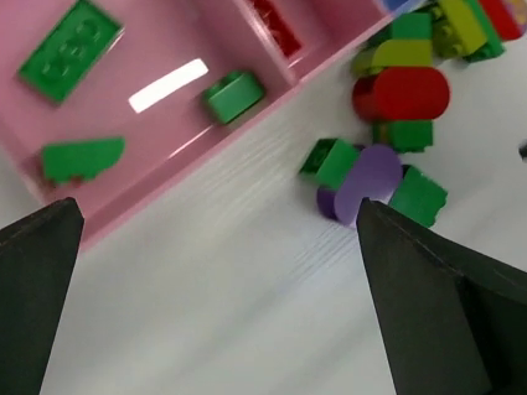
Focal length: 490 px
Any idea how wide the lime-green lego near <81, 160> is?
2.3 cm

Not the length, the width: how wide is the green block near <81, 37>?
3.2 cm

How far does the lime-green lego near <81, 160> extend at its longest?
4.5 cm

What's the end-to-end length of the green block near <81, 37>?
6.2 cm

